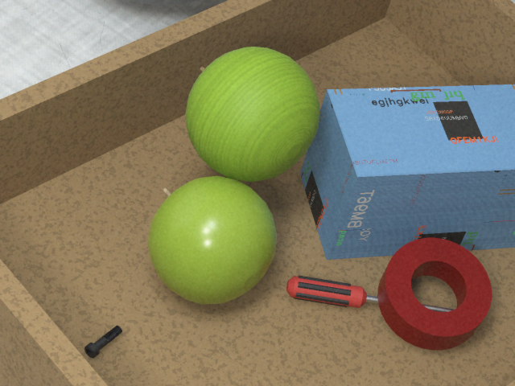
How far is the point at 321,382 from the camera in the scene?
2.369 feet

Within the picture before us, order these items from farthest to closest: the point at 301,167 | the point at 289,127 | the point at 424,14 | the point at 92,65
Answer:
the point at 424,14, the point at 301,167, the point at 92,65, the point at 289,127

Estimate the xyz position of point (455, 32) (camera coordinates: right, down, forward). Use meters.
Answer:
(0.131, -0.107, 0.884)

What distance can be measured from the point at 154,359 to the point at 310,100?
162 mm

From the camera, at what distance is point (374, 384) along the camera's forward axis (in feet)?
2.387

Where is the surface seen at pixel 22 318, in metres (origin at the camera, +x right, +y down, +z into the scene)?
(-0.111, 0.059, 0.627)

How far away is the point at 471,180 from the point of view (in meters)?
0.748

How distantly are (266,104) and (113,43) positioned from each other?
20.9 cm

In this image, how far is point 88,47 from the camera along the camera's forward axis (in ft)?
2.821

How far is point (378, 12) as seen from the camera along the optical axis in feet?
3.013

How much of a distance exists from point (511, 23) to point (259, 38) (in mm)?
161

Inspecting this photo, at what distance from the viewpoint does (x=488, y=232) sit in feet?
2.599

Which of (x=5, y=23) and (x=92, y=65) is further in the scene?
(x=5, y=23)

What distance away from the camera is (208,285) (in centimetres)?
70.1

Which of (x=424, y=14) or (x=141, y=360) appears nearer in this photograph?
(x=141, y=360)

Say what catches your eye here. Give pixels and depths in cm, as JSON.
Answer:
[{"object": "bolt", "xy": [102, 342], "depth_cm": 70.5}]

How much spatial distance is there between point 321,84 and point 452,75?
0.095m

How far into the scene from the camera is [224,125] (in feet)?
2.276
